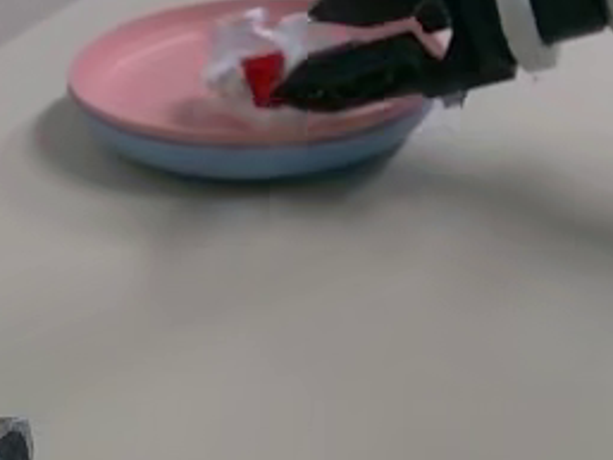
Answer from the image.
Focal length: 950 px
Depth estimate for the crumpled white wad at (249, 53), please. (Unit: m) 0.440m
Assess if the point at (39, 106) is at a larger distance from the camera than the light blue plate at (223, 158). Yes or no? yes
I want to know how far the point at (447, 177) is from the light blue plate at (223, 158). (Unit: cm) 10.1cm
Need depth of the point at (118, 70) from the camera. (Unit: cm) 51.6cm
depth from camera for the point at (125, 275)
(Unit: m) 0.370m
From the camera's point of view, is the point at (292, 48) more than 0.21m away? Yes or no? yes
